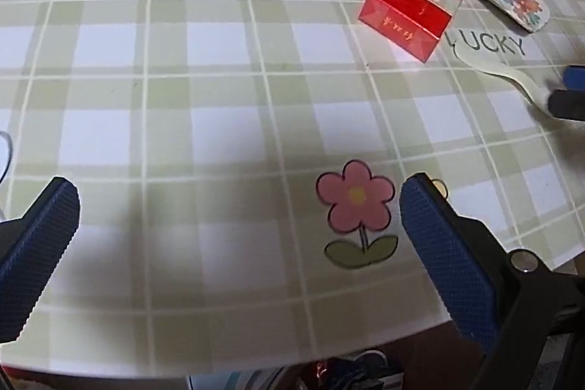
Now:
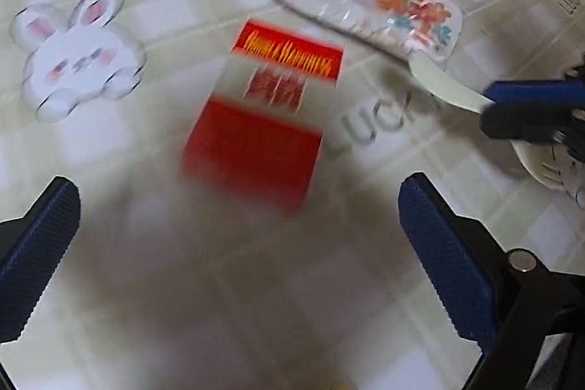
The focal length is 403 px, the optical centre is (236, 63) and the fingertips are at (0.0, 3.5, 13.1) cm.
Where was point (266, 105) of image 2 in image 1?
out of view
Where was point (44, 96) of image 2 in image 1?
out of view
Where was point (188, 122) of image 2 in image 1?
out of view
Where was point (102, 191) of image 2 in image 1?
[302, 9]
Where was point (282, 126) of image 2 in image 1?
[428, 2]
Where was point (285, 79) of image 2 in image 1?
out of view
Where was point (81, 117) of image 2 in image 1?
out of view
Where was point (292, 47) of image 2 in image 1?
out of view
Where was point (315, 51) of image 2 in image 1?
out of view
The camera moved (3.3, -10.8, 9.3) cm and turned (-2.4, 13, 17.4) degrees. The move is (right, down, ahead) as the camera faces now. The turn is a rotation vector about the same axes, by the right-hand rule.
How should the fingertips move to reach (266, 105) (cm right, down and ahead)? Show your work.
In image 1: out of view, so can't triangulate
Depth ≈ 18.3 cm
Right of the camera = (x − centre x) × depth / focal length = (266 − 236) × 18.3 / 403 = 1.4 cm
Down from the camera = (y − centre y) × depth / focal length = (105 − 63) × 18.3 / 403 = 1.9 cm
Offset = (right, down, depth) − fingertips = (1.4, 1.9, 18.3) − (0.0, 3.5, 13.1) = (1.4, -1.6, 5.2) cm
If I closed now, would that point be between the fingertips? no
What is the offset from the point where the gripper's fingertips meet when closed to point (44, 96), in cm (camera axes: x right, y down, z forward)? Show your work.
In image 1: out of view, so can't triangulate
Depth ≈ 20.1 cm
Right of the camera ≈ -10.5 cm
Down from the camera ≈ 1.8 cm
Offset = (right, down, depth) − fingertips = (-10.5, 1.8, 20.1) − (0.0, 3.5, 13.1) = (-10.5, -1.7, 7.0) cm
If I closed now, would that point be between the fingertips? no
